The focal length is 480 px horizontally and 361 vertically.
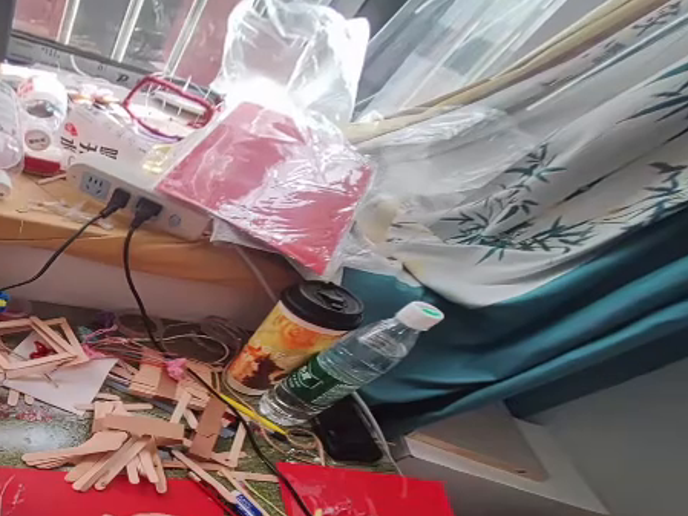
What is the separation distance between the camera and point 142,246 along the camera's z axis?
20.30 inches

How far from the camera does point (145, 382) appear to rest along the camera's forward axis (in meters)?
0.50

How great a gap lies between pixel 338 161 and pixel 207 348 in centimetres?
34.7

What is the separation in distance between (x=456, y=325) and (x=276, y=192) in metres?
0.33

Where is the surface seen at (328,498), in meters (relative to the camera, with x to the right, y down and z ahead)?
(0.011, 0.318, 0.499)

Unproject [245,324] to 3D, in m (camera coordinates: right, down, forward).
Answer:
(-0.114, 0.109, 0.719)

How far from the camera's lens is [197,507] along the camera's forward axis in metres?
0.39

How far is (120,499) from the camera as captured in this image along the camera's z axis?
13.93 inches

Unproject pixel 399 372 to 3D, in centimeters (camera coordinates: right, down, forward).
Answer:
(8.4, 19.8, 74.4)

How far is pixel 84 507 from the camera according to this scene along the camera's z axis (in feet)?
1.06

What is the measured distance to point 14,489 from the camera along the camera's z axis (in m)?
0.30

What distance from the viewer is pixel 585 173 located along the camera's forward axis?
2.374 ft

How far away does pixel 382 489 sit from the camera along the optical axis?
55.8 centimetres

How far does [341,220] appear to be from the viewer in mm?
666

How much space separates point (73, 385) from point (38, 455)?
0.396 ft
